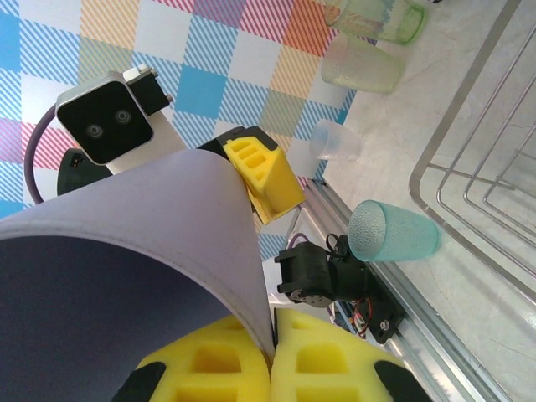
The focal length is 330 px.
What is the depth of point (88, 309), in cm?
11.6
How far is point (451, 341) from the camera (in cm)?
38.2
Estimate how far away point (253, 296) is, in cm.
7.4
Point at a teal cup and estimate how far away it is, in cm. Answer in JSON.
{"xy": [386, 232], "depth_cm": 37.6}
